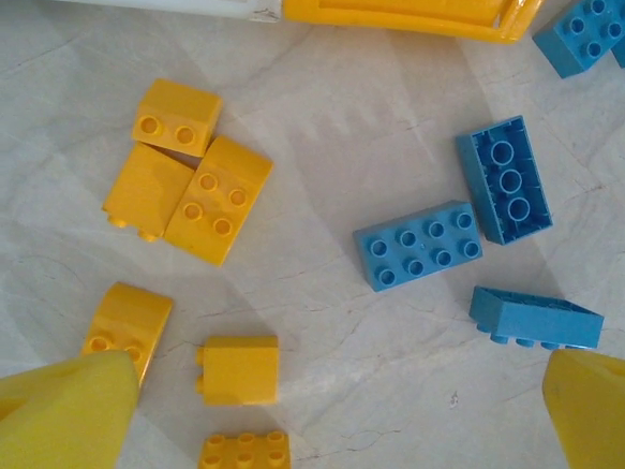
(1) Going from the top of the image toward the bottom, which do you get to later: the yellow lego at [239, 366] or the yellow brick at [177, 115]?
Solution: The yellow lego
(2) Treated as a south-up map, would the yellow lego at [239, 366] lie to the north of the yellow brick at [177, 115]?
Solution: Yes
